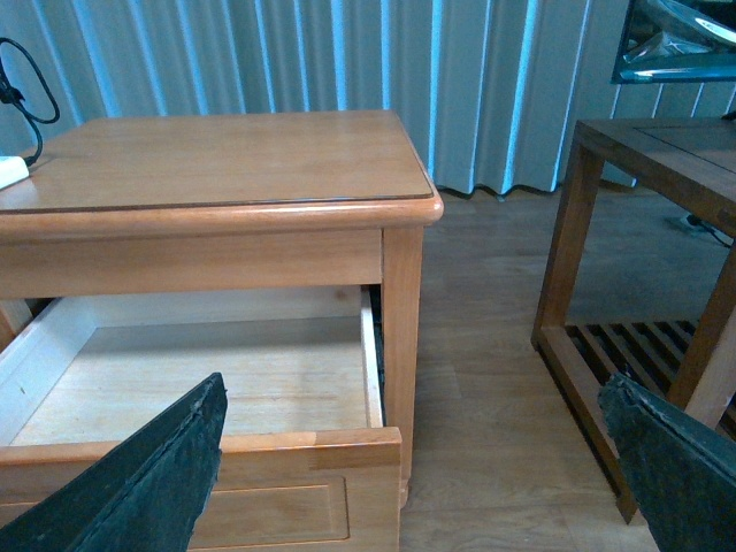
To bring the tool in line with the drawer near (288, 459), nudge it left.
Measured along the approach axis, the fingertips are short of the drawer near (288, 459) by 12.3 cm.
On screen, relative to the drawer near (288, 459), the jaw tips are higher.
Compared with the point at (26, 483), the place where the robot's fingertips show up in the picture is higher.
